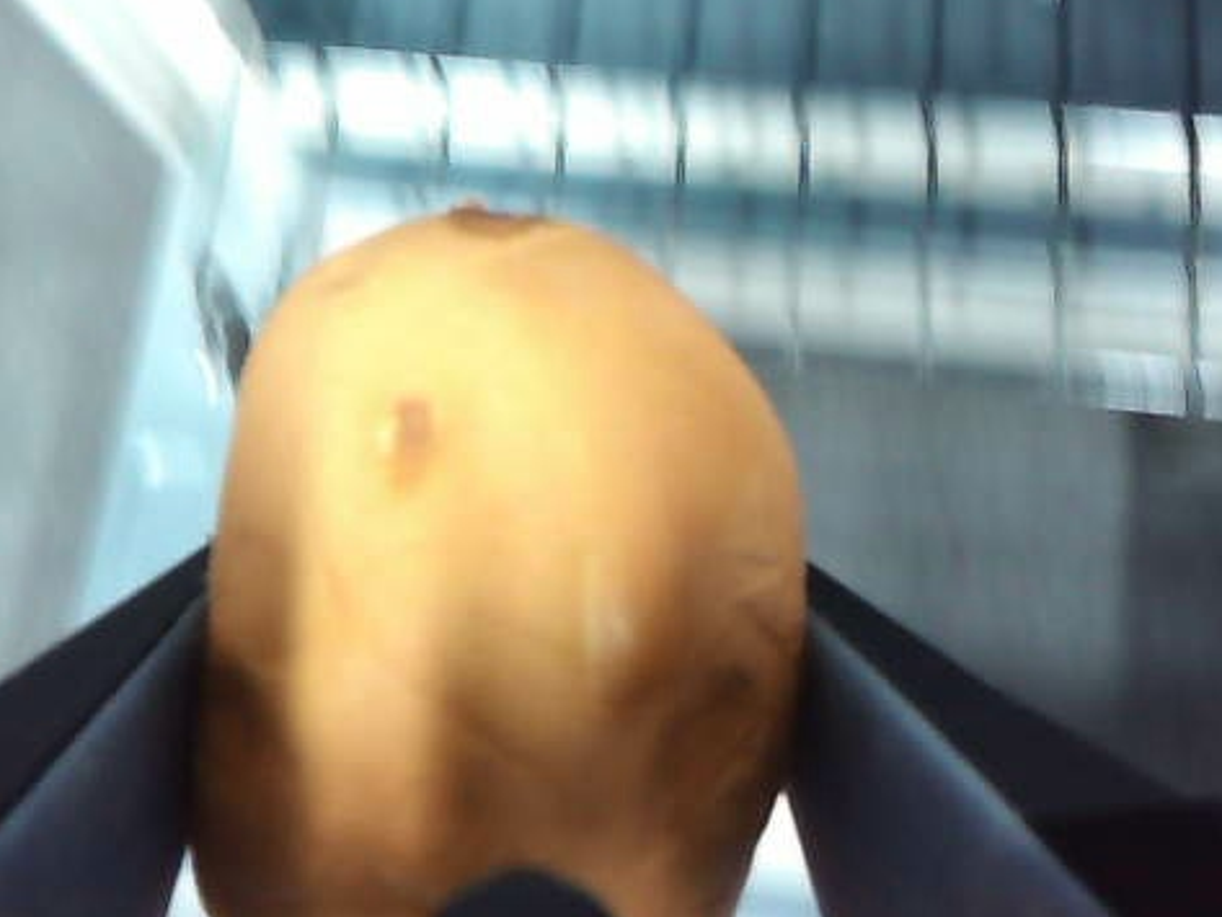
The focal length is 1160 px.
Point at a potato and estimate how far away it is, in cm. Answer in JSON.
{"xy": [507, 608], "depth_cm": 8.7}
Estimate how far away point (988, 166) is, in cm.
24.3
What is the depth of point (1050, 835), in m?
0.08
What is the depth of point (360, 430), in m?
0.09
